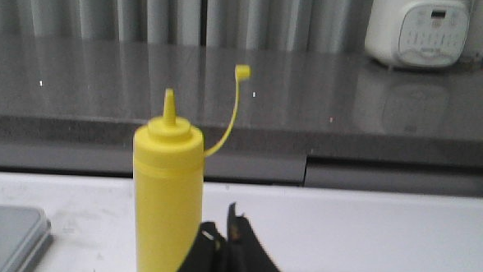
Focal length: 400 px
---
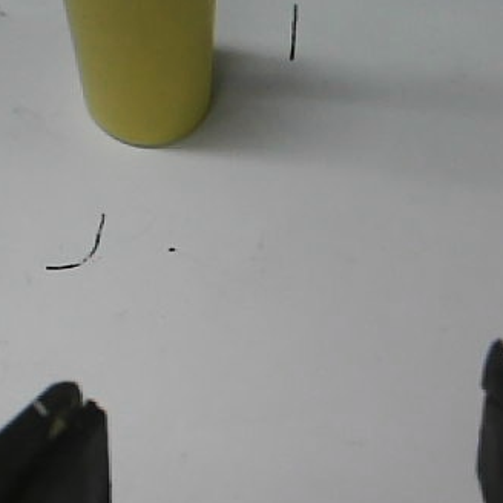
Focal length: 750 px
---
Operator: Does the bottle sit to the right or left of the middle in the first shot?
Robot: left
